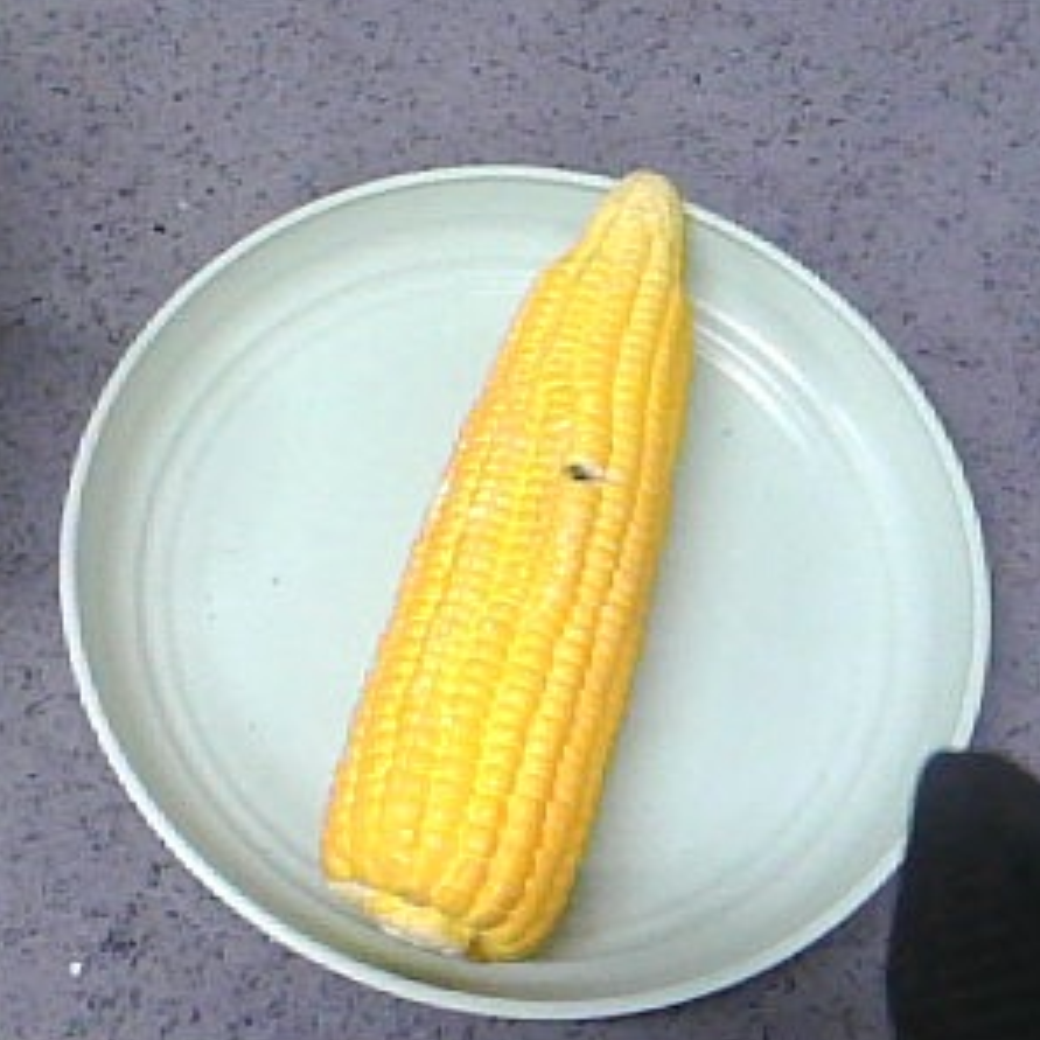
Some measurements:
1. position of the corn wrt camera, x forward, y left, z up, units centimetres?
[32.0, -1.5, -6.4]
